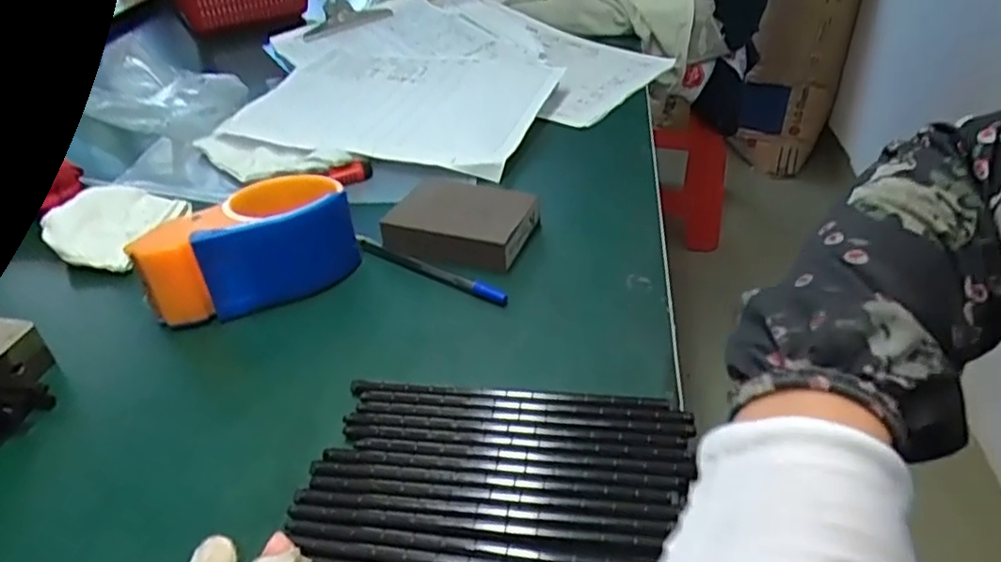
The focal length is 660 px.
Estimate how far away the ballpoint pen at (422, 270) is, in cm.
45.4
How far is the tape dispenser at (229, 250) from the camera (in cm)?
43.9
